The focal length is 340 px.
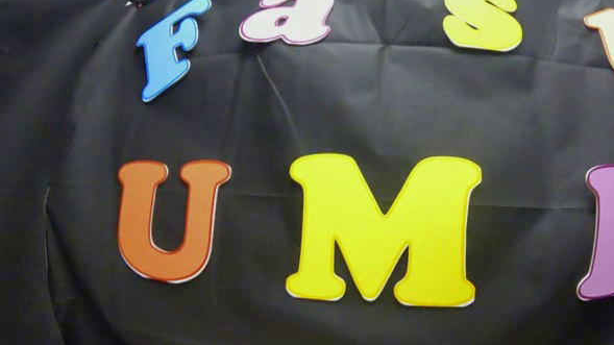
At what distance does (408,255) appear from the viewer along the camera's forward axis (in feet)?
1.708

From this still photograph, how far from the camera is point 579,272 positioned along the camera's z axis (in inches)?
16.78

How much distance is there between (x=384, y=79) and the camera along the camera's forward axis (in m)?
0.614

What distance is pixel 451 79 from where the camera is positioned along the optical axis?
0.583 metres

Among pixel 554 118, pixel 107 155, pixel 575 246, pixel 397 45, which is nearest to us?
pixel 575 246

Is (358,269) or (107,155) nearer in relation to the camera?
(358,269)

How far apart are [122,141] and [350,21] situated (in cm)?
62.8

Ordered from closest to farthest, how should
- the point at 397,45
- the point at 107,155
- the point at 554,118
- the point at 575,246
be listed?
the point at 575,246 → the point at 554,118 → the point at 397,45 → the point at 107,155

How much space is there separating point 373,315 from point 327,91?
1.560 feet

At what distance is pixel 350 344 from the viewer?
0.501m

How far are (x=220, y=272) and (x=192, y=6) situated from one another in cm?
82.3

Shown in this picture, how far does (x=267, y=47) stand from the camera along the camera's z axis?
707 mm

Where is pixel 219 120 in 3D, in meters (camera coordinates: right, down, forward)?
(-0.191, -0.130, 0.698)

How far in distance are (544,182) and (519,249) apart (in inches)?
5.91

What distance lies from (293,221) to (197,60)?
0.516 meters

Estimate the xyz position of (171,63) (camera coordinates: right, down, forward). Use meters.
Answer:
(-0.366, -0.331, 0.787)

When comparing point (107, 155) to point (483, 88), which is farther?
point (107, 155)

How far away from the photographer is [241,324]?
1.859 feet

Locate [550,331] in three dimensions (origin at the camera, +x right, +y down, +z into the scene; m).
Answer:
(0.435, 0.323, 0.419)

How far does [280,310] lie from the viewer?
549 millimetres

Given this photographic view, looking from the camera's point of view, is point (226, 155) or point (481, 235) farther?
point (226, 155)

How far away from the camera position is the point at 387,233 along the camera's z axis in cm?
53.5

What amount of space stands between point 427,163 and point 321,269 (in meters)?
0.279
